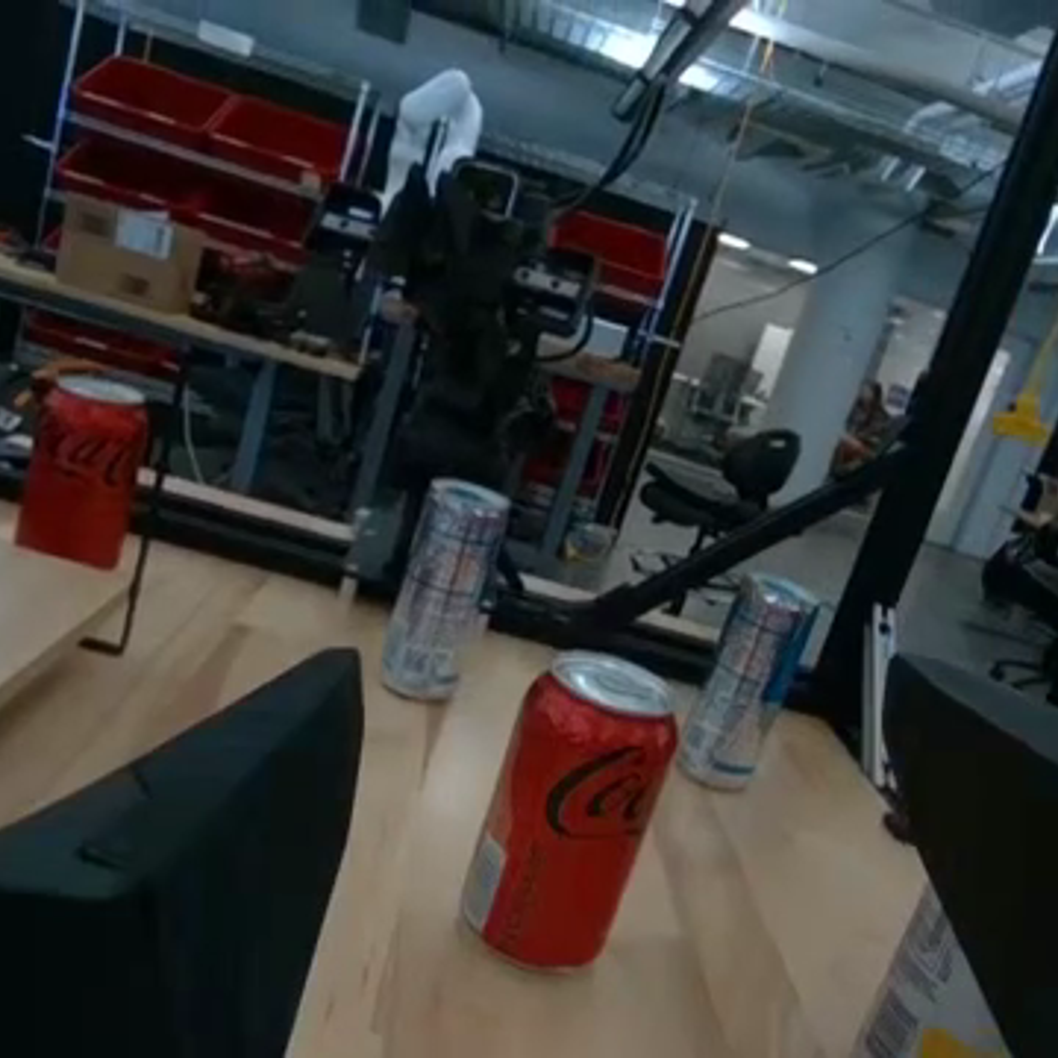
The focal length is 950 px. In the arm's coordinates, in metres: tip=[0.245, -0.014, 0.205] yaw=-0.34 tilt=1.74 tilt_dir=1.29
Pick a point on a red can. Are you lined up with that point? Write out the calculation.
Red can: pixel (565, 815)
Going straight down, the gripper lands: below the picture
Gap right in the picture ≈ 0.033 m
Gap up in the picture ≈ 0.242 m
Picture right, in the arm's axes = (cos(yaw), sin(yaw)) = (cos(-0.34), sin(-0.34)) = (0.943, -0.333)
Picture up, in the arm's axes = (-sin(yaw), cos(yaw)) = (0.333, 0.943)
Move = gap right × picture right + gap up × picture up = 0.033 × (0.943, -0.333) + 0.242 × (0.333, 0.943) = (0.112, 0.217) m
Target = tip + move = (0.245, -0.014) + (0.112, 0.217) = (0.357, 0.203) m
Length of the move = √(0.112² + 0.217²) = 0.244 m
Lined up (within 0.02 m)? 0.244 ≥ 0.02, so no
